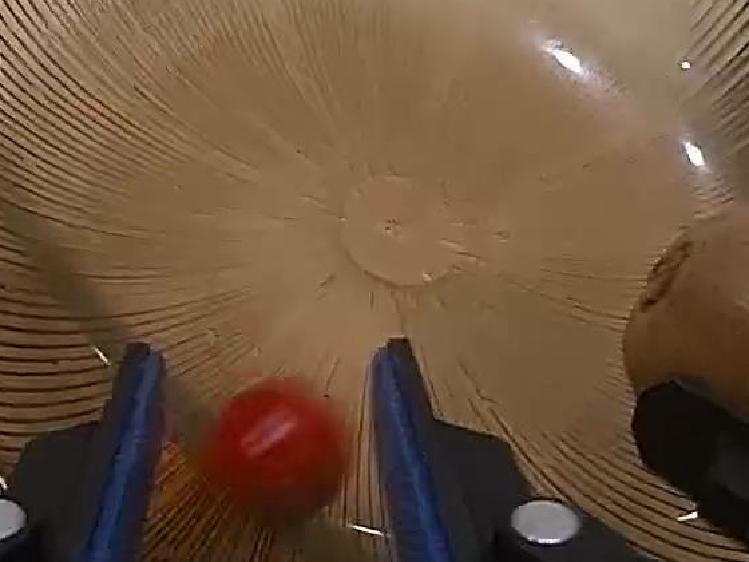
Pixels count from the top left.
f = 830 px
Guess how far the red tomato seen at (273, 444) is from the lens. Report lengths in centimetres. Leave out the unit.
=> 15
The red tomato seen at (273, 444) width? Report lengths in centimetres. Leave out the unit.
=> 3
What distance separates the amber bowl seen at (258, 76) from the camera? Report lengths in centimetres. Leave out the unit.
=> 25
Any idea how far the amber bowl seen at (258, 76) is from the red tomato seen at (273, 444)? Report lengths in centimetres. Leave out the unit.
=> 12
